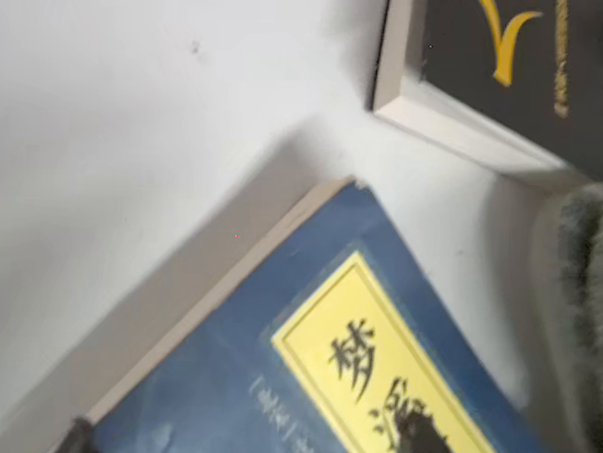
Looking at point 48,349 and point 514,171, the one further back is point 514,171.
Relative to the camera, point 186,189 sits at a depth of 16.4 centimeters.
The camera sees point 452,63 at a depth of 18.0 centimeters.
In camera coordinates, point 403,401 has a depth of 16.9 centimeters.
